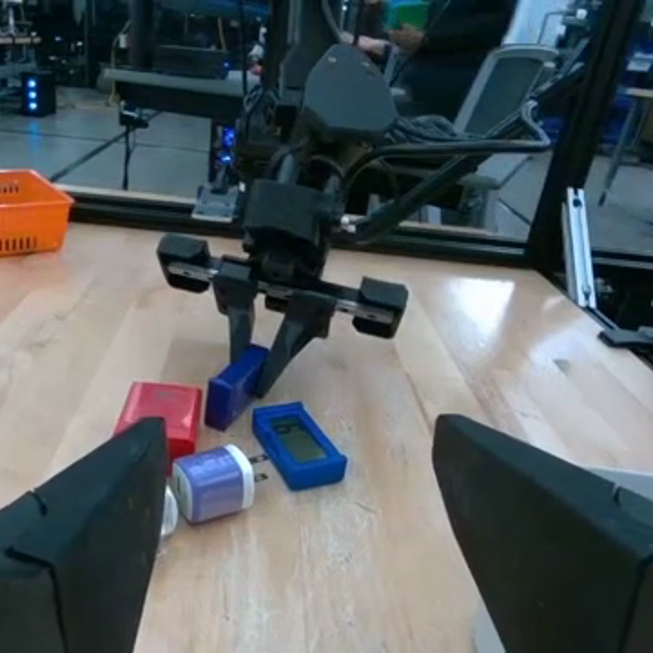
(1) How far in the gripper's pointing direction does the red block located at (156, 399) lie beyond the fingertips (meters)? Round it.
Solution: 0.22 m
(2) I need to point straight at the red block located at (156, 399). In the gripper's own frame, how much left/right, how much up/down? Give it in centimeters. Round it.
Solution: left: 6 cm and down: 10 cm
